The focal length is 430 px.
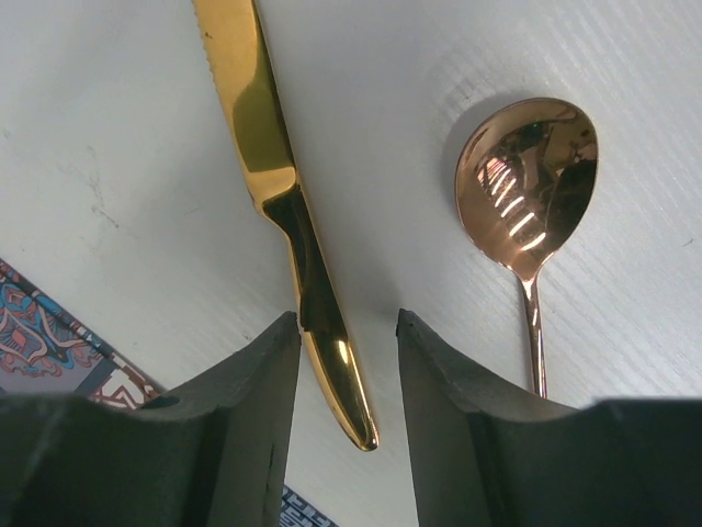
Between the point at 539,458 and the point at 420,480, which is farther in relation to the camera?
the point at 420,480

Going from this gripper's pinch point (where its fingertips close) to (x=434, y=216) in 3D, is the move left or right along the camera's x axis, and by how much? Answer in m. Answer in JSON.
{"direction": "right", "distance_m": 0.028}

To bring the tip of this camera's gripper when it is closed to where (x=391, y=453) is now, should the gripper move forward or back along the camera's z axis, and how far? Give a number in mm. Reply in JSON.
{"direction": "forward", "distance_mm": 28}

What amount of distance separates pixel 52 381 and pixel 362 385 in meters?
0.135

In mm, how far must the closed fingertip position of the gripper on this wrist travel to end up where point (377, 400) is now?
40

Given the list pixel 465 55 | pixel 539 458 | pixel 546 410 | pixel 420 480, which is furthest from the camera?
pixel 465 55

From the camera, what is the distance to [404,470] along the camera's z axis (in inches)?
7.09

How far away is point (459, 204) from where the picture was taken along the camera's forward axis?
0.124m

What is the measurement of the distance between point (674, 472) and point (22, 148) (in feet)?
0.618

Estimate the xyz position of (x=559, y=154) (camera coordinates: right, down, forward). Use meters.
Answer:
(0.052, -0.029, 0.107)

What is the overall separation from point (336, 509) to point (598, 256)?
153 millimetres

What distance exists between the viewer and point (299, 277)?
0.491 ft

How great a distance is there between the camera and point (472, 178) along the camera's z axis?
0.379 ft

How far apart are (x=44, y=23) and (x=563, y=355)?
0.202 metres

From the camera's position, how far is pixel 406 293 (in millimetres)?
150

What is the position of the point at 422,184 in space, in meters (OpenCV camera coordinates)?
(0.022, -0.027, 0.136)

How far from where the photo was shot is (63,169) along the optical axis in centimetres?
14.8

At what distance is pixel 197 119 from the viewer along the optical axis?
13.7 centimetres

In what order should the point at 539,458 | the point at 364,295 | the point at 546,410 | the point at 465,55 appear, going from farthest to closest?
the point at 364,295 > the point at 465,55 > the point at 546,410 > the point at 539,458

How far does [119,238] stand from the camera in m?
0.155

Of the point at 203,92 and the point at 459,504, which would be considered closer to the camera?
the point at 459,504

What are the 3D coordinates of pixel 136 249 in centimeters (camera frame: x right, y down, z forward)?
(-7.9, -0.7, 15.6)

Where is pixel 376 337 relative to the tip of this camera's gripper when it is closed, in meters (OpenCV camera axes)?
(0.010, 0.008, 0.008)

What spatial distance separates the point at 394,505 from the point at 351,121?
0.161 meters

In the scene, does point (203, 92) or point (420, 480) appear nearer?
point (420, 480)

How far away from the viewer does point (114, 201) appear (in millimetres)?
150

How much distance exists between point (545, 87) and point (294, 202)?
0.082 meters
